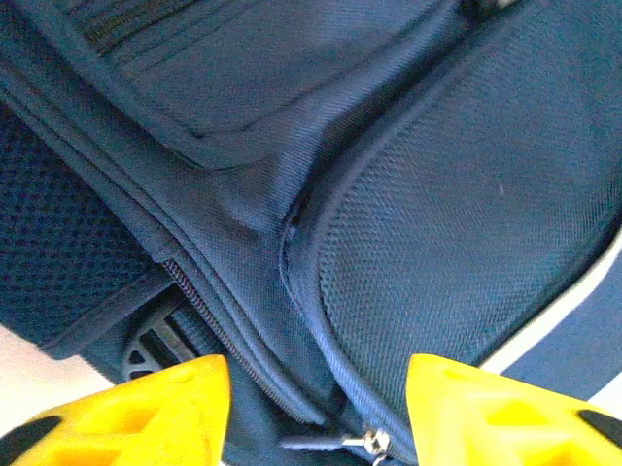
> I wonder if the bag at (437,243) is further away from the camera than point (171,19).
yes
